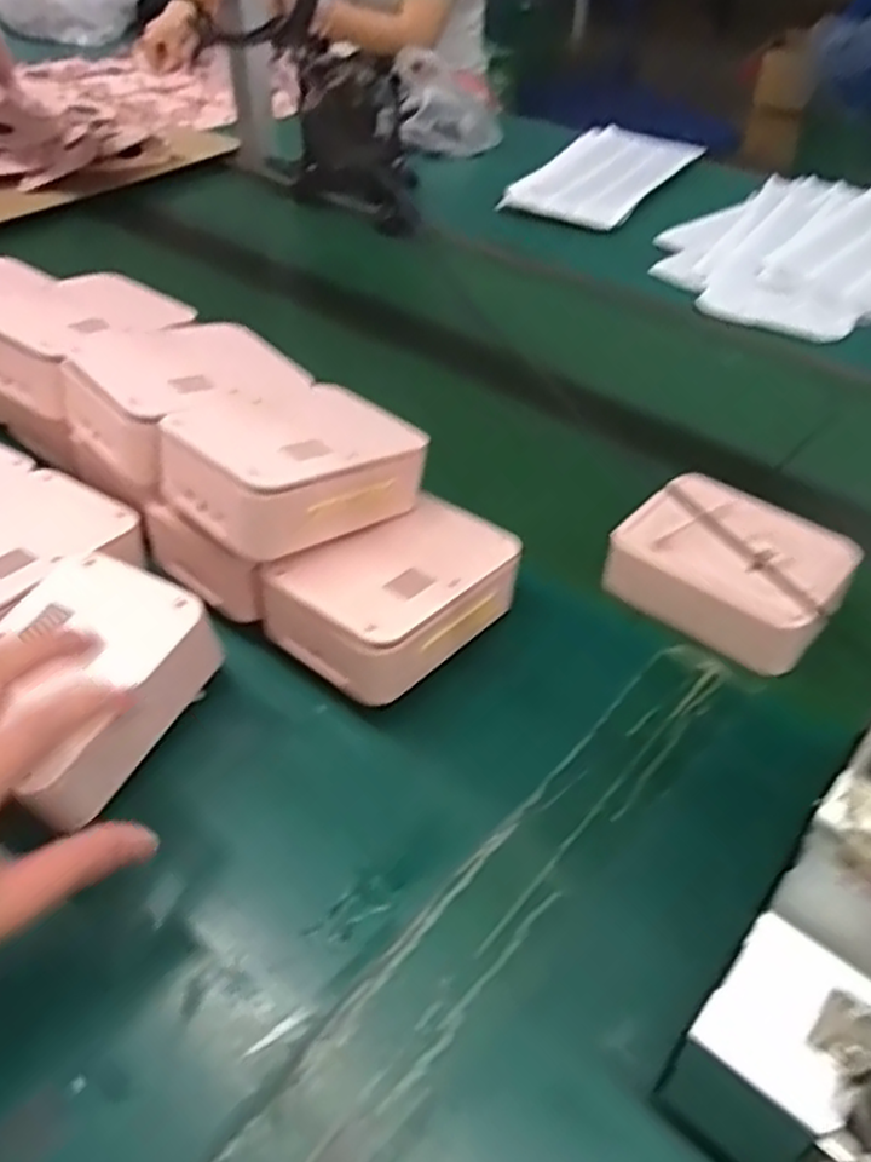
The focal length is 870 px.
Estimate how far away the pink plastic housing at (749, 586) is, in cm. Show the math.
Opposite edges: (626, 517), (826, 624)
Real span ≈ 14.2 cm
Span in pixels = √((826 - 626)² + (624 - 517)²) = 227 px
Distance from the camera = focal length · real span / span in pixels = 870 · 14.2 / 227 = 54.4 cm
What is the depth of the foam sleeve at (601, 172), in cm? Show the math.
Opposite edges: (497, 207), (704, 151)
Real span ≈ 27.3 cm
Span in pixels = √((704 - 497)² + (207 - 151)²) = 214 px
Distance from the camera = focal length · real span / span in pixels = 870 · 27.3 / 214 = 111.0 cm
